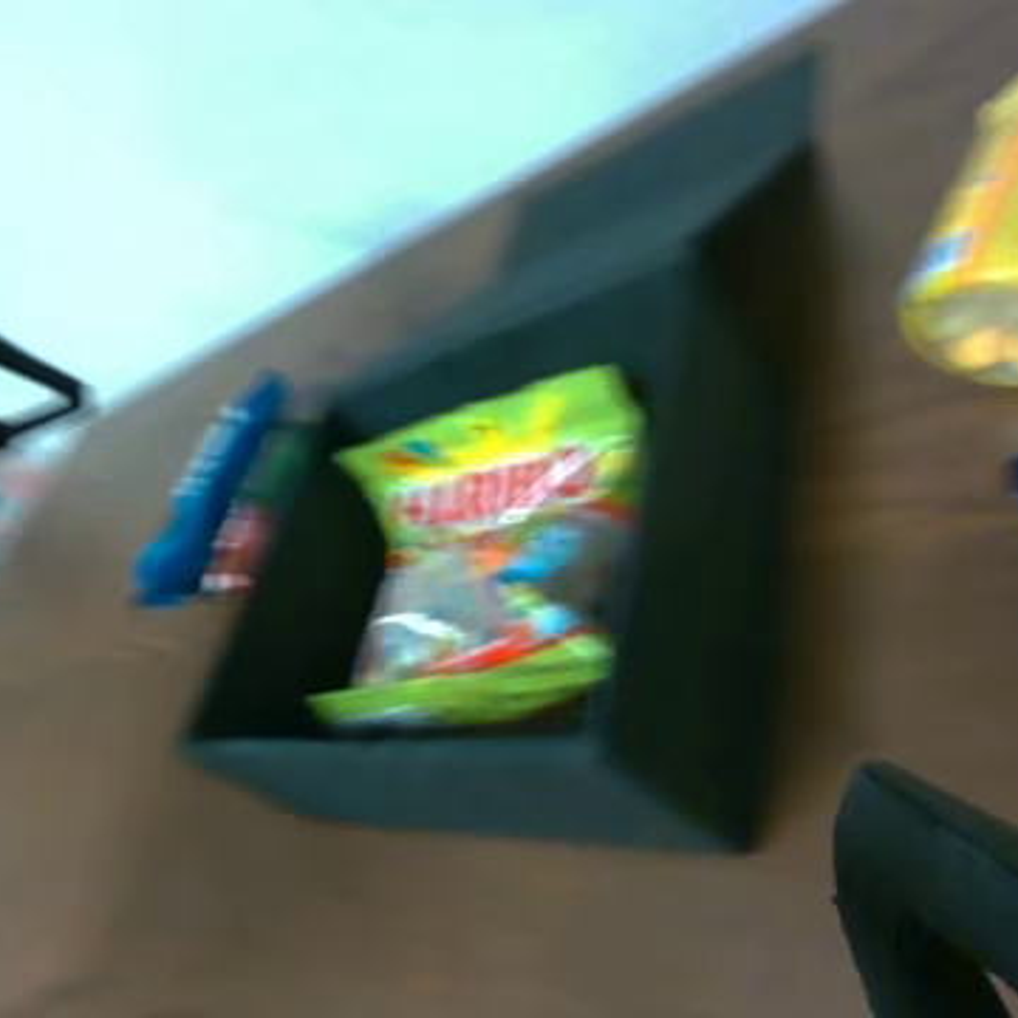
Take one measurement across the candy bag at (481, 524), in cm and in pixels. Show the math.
True span ≈ 13.3 cm
Endpoints: (459, 721), (496, 398)
Span in pixels = √((496 - 459)² + (721 - 398)²) = 325 px
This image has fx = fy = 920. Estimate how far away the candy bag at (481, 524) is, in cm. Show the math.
Distance = focal length · true span / span in pixels = 920 · 13.3 / 325 = 37.6 cm
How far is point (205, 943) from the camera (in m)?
0.404
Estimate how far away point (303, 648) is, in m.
0.407
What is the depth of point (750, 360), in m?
0.328
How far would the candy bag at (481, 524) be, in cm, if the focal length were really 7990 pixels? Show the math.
Distance = focal length · true span / span in pixels = 7990 · 13.3 / 325 = 327.0 cm
